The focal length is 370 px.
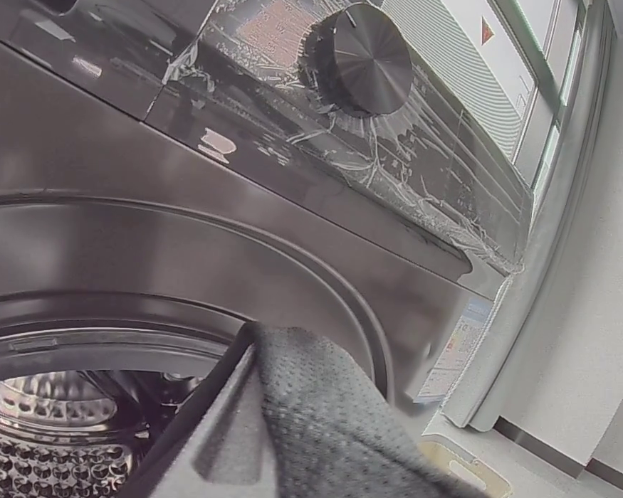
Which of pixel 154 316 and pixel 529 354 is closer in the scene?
pixel 154 316

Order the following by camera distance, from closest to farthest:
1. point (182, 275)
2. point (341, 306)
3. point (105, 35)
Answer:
1. point (105, 35)
2. point (182, 275)
3. point (341, 306)

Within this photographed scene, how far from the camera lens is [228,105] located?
148 mm

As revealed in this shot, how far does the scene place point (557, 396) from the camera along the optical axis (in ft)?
6.221

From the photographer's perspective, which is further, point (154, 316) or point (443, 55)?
point (443, 55)

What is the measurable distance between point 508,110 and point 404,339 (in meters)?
1.900

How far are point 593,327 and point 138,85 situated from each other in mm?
2436

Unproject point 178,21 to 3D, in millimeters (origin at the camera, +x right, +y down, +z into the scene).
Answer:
(-52, -86, 118)

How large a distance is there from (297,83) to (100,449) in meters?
0.611

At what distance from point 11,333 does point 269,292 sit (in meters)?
0.133

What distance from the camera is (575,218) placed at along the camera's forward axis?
6.601 feet

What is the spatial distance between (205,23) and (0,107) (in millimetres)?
88

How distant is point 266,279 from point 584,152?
8.082ft

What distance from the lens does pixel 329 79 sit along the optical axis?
0.546 ft

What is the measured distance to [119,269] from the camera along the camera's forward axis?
0.529ft

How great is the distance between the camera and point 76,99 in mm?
117

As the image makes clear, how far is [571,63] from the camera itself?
1903 millimetres

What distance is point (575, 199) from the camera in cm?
194.7

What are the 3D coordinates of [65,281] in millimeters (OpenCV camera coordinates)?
(-110, 20, 150)

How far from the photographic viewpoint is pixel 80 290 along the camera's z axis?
0.155 meters

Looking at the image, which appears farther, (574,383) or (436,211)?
(574,383)

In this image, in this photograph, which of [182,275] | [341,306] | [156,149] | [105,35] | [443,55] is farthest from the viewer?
[443,55]

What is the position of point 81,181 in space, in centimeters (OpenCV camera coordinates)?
(-9.4, -2.3, 13.3)
